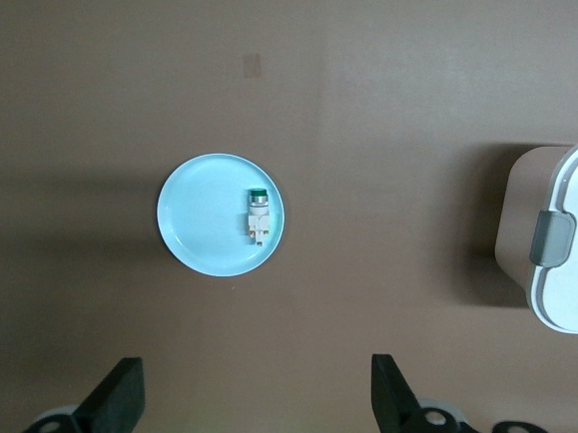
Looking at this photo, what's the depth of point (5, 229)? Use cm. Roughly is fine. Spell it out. Fifty-eight centimetres.
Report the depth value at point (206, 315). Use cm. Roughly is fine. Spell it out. Sixty-two centimetres.
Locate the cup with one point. Not in view.
